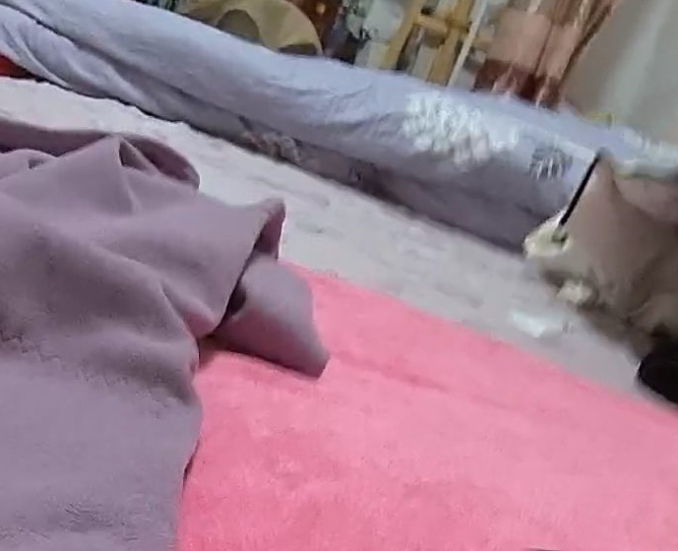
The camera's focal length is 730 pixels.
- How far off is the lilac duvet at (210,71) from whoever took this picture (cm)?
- 102.4 centimeters
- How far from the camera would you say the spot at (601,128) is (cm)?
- 134.5 centimeters
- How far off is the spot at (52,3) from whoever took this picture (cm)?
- 99.8 centimeters
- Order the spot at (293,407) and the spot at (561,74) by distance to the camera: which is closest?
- the spot at (293,407)
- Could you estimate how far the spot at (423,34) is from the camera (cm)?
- 242.2 centimeters
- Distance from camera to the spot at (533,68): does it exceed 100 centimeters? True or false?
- true
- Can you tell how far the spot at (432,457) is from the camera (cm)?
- 29.6 centimeters
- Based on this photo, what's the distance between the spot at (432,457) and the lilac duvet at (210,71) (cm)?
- 84.6 centimeters
